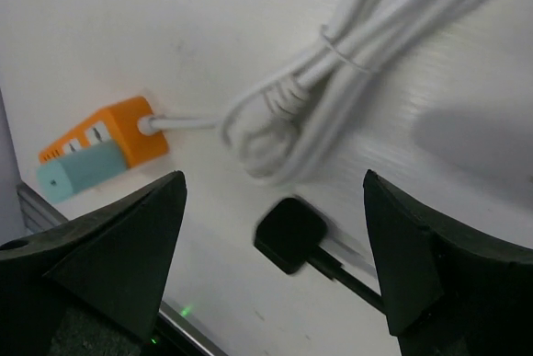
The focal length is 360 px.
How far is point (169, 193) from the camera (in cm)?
13.0
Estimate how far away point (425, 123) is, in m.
0.164
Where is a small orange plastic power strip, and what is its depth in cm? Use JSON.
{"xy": [114, 122], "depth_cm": 25.0}
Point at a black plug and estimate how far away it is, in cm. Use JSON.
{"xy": [291, 231], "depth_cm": 20.6}
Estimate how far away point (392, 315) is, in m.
0.107
